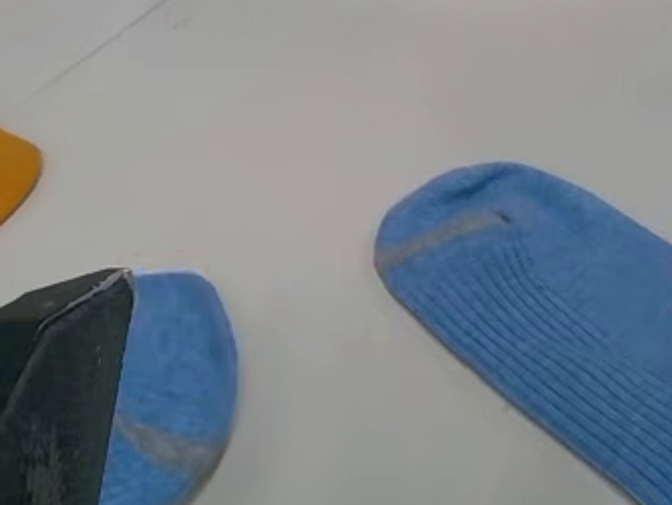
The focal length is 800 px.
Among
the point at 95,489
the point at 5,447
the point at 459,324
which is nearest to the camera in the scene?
the point at 5,447

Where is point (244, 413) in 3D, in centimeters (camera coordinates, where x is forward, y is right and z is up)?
(20.3, -2.3, -4.0)

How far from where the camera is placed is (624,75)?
32.1 cm

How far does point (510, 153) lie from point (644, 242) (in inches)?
2.42

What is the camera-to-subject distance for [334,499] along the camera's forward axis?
0.184 meters

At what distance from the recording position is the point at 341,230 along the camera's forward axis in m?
0.255

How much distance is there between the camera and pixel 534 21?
359 mm

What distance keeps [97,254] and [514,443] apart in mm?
139

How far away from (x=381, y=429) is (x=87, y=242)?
0.386ft

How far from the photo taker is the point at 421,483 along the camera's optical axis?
0.187m

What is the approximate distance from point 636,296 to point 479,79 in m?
0.130

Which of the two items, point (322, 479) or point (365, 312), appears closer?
point (322, 479)

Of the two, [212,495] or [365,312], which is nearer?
[212,495]

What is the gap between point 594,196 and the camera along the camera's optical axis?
258 mm

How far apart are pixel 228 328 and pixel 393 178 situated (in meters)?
0.087

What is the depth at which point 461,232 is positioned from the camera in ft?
0.806

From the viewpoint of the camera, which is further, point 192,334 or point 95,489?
point 192,334

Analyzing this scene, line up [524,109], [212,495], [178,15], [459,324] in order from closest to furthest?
1. [212,495]
2. [459,324]
3. [524,109]
4. [178,15]

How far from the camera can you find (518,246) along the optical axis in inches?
9.44

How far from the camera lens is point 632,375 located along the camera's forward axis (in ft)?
0.672

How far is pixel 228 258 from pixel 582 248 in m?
0.107

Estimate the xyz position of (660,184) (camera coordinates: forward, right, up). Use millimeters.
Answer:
(267, 109, 23)

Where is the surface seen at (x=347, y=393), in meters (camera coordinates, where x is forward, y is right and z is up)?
(0.207, 0.003, -0.036)
